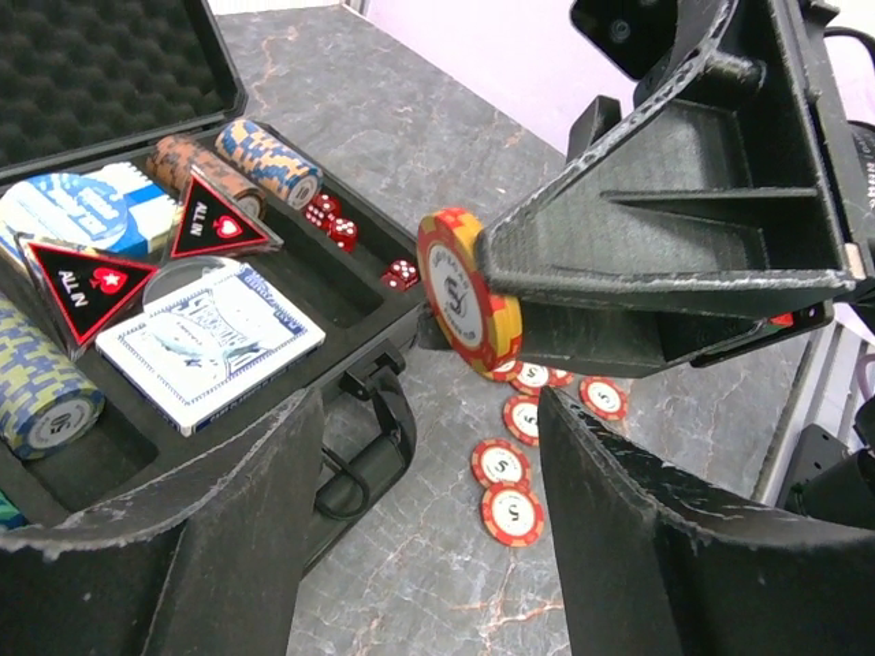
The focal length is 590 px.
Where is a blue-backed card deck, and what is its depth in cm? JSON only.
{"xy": [222, 334], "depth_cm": 29.4}
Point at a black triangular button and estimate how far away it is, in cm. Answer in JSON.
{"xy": [97, 283], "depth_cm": 28.8}
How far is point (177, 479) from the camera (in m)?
0.090
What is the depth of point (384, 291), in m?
0.368
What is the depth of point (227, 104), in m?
0.443
